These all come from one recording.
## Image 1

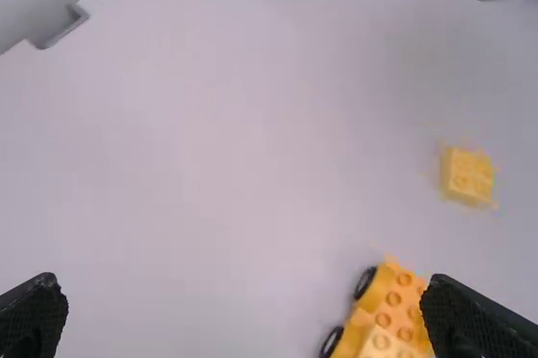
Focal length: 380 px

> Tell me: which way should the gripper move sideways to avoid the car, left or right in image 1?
left
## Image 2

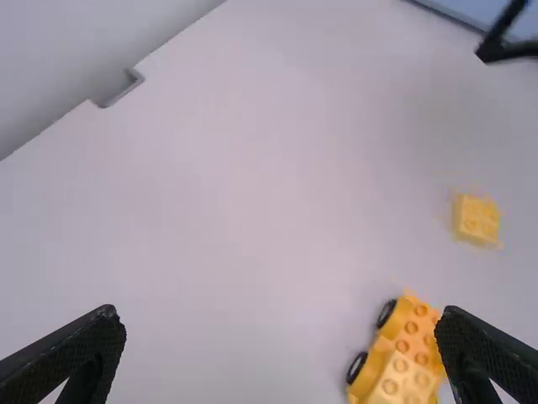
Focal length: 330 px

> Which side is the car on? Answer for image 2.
right
